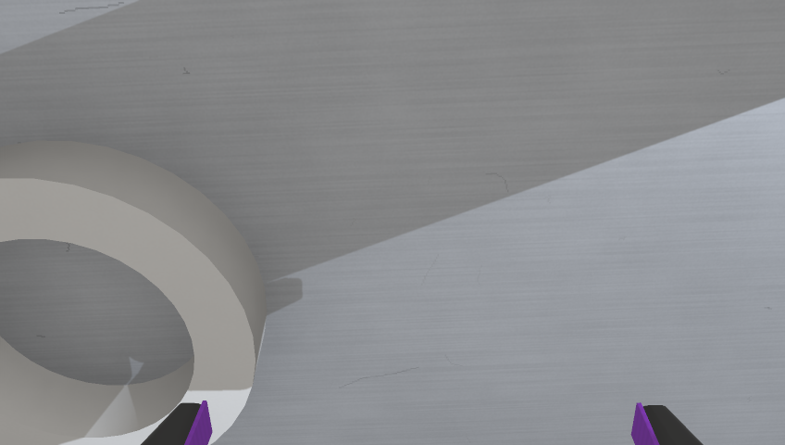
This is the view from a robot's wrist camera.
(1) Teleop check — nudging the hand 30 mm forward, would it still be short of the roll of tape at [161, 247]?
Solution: yes
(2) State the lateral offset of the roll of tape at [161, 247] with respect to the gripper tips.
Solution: 70 mm to the left
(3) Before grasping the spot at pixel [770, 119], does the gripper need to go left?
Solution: no
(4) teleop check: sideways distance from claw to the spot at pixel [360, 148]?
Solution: 17 mm to the left
